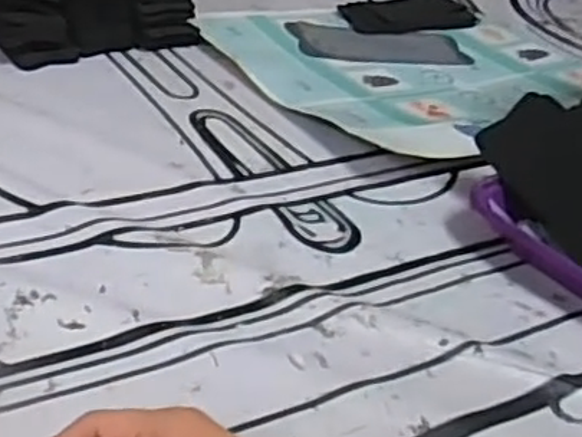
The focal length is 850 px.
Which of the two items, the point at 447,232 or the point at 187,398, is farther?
the point at 447,232

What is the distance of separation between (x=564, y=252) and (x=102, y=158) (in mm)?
392

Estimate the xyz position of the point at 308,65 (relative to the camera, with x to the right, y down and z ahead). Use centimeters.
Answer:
(1.8, -17.1, 96.4)

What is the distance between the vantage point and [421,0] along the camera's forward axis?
1.152 meters

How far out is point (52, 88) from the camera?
833 millimetres

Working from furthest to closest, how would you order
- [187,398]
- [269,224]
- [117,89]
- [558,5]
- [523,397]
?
[558,5] > [117,89] > [269,224] > [523,397] > [187,398]

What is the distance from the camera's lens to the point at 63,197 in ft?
2.281

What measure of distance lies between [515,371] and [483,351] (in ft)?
0.080

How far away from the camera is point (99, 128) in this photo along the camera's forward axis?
0.790 meters

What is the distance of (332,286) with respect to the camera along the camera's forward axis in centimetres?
65.4

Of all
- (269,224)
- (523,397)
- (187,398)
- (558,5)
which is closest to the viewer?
(187,398)

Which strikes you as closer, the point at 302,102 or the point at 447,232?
the point at 447,232

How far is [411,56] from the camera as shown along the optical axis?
104.3 centimetres

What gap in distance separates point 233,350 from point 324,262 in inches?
5.38

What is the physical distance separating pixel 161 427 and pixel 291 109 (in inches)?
19.47

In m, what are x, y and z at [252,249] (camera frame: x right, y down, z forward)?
(-0.031, 0.024, 0.674)

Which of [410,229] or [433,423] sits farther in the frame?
[410,229]

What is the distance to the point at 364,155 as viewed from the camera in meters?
0.812

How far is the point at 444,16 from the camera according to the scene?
114.0 centimetres

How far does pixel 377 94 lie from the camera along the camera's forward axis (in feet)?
3.029

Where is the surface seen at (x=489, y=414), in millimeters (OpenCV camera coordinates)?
(129, 129, 578)

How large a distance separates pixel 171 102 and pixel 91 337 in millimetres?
351

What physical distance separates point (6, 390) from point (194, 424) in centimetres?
14.8
